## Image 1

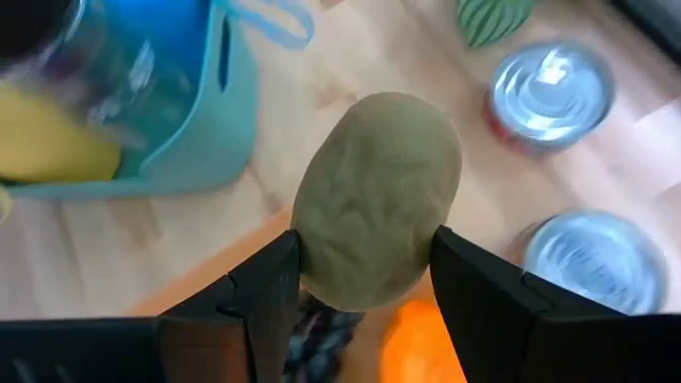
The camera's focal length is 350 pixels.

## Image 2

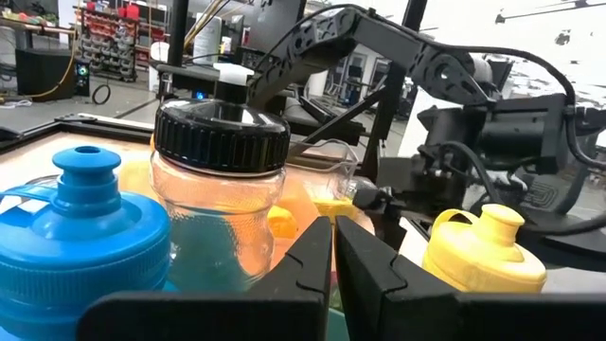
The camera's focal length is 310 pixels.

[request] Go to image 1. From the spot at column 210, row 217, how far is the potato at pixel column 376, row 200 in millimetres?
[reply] 249 mm.
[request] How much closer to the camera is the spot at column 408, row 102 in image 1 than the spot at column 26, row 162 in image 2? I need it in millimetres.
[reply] 380 mm.
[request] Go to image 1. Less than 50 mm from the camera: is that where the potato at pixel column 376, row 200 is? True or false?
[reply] False.
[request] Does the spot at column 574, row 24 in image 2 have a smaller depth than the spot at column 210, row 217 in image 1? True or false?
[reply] False.
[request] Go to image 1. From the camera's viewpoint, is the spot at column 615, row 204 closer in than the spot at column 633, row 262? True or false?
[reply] False.
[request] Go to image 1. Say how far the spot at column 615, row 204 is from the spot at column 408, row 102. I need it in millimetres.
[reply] 247 mm.
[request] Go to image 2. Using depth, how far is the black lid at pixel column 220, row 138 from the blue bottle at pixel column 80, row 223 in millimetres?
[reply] 60 mm.
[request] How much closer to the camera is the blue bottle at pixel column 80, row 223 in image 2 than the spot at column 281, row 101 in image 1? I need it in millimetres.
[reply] 246 mm.
